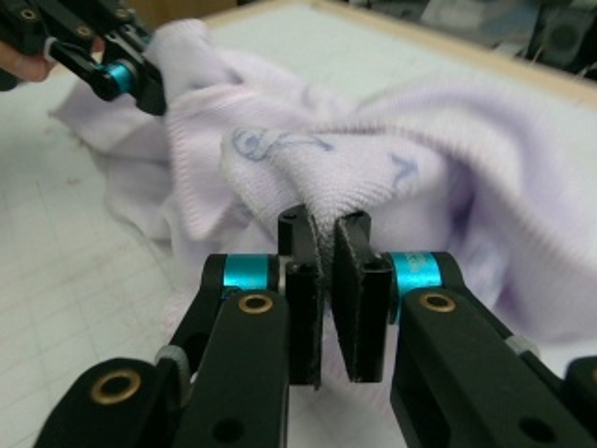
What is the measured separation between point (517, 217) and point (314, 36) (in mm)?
419

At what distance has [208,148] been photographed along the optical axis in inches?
7.25

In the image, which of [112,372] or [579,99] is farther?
[579,99]

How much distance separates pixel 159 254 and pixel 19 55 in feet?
0.403

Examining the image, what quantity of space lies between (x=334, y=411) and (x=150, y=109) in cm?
17.2

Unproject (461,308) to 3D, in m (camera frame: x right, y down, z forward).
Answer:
(0.027, 0.014, 0.070)

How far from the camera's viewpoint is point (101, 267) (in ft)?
0.749

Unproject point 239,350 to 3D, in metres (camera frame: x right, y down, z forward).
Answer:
(-0.009, 0.018, 0.059)

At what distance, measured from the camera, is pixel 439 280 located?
0.270 ft

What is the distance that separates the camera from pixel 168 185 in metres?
0.276

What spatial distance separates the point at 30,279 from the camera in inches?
8.89

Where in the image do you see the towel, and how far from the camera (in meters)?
(415, 168), 0.118 meters

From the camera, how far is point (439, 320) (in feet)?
0.219

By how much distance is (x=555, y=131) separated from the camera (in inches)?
11.89

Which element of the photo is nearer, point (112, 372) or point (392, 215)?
point (112, 372)

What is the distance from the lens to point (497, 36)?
6.735 feet

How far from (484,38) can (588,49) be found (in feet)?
2.577

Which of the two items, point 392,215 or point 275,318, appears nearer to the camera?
point 275,318
